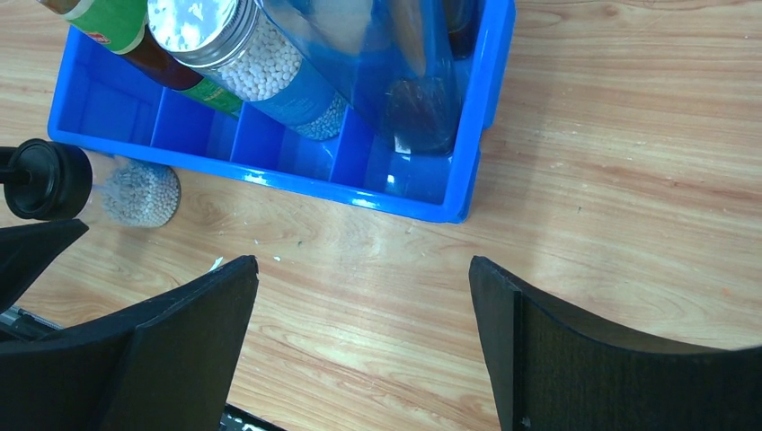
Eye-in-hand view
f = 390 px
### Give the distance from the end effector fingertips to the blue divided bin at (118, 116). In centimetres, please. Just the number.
33.2

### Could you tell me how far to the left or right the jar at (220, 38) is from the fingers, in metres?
left: 0.068

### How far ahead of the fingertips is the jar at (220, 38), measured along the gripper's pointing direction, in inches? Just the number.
3.8

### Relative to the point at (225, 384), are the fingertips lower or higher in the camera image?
higher

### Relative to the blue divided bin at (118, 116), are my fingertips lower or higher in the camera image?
lower

